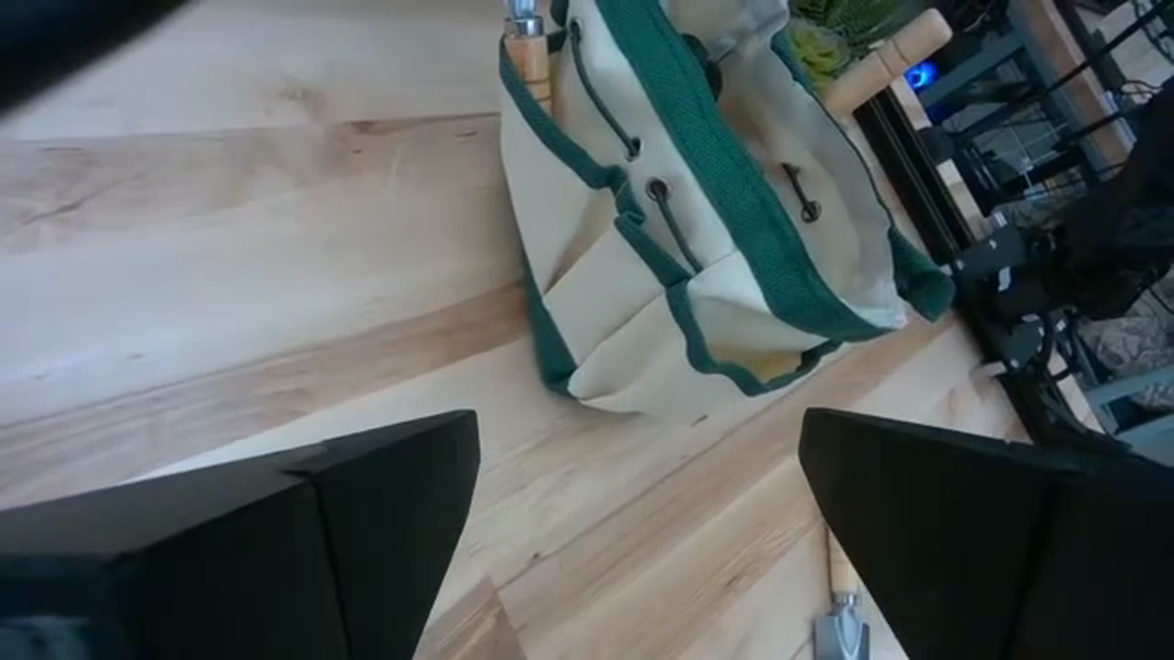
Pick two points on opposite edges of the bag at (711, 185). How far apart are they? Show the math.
Physical size ≈ 15.9 cm
Edges: (516, 219), (865, 159)
Size in the image = sqrt((865 - 516)^2 + (219 - 159)^2) = 354 px
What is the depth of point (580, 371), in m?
0.273
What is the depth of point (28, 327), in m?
0.200
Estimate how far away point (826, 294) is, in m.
0.204
